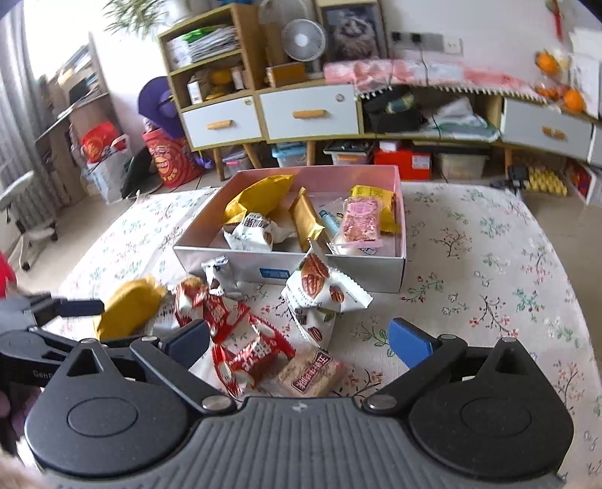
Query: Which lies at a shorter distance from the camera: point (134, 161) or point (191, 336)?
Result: Point (191, 336)
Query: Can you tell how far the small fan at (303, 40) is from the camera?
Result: 84.0 cm
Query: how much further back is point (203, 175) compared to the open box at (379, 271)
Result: 113.7 cm
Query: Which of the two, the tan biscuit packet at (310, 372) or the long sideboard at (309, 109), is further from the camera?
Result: The long sideboard
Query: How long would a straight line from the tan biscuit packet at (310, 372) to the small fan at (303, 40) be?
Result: 112.1 cm
